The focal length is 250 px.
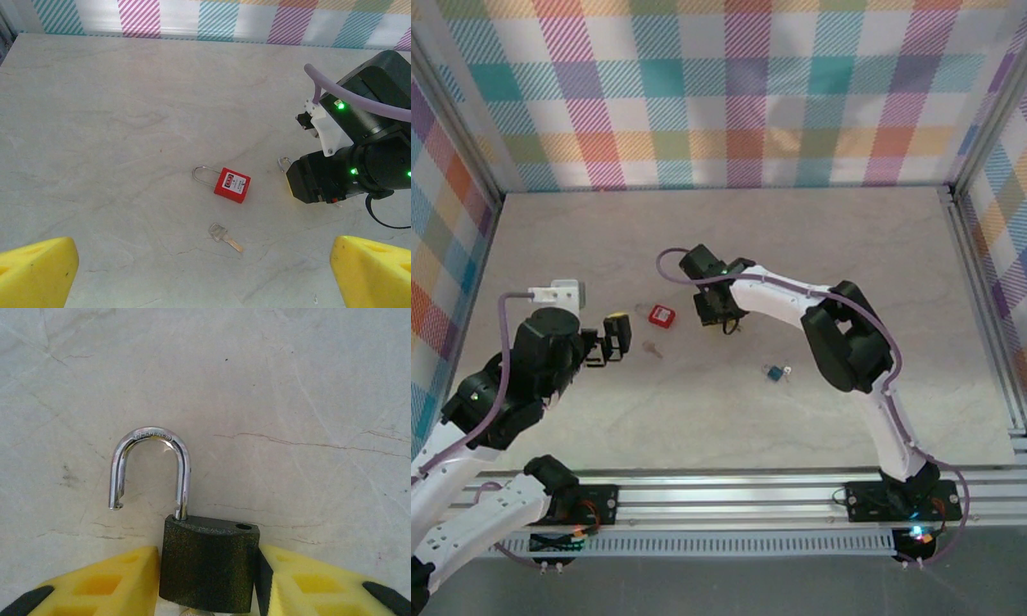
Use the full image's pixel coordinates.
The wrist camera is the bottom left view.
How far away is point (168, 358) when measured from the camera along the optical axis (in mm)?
90

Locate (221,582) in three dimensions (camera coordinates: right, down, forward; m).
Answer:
(0.006, 0.037, 0.078)

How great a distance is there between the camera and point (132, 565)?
7.5cm

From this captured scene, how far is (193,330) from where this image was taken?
8.9 centimetres

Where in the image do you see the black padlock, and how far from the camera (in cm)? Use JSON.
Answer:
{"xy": [209, 565], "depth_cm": 7.8}

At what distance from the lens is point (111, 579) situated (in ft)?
0.232

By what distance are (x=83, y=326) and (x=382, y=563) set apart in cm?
14.1

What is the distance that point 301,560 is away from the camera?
76mm

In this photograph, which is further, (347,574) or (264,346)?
(264,346)

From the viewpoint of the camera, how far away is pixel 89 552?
9.5cm

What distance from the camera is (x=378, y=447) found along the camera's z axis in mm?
92

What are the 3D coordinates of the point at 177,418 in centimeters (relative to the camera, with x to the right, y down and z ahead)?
(-0.9, -1.6, 9.1)

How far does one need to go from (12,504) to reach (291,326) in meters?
0.121

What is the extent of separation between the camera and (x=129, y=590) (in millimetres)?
62

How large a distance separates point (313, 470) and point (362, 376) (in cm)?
3.8

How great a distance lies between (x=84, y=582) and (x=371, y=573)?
10.2 cm

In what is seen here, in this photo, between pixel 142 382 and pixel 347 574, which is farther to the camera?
pixel 142 382
